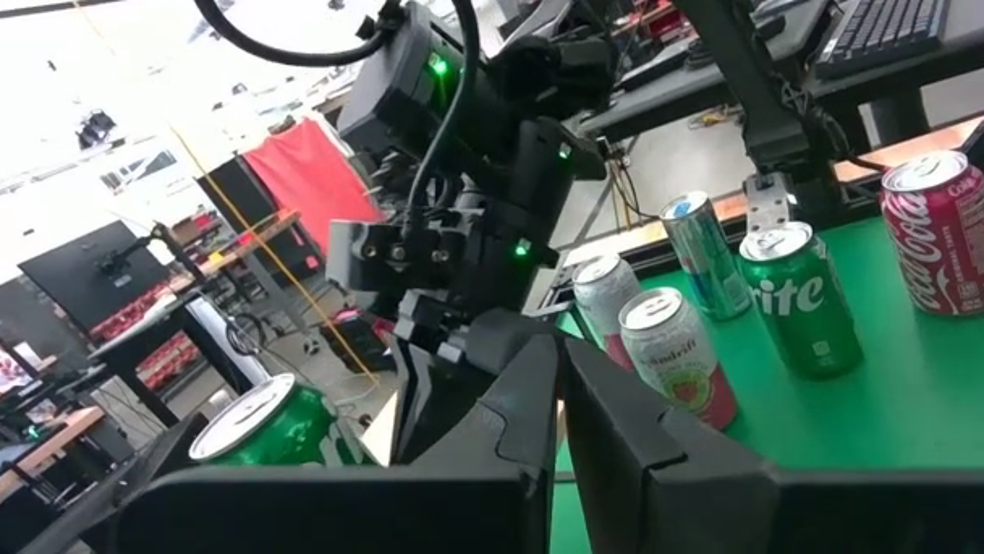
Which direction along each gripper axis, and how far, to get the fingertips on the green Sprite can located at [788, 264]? 200 mm right, then 78 mm down, then 278 mm forward
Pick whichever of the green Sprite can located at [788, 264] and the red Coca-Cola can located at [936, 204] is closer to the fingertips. the green Sprite can
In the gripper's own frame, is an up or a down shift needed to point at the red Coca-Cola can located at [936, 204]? down
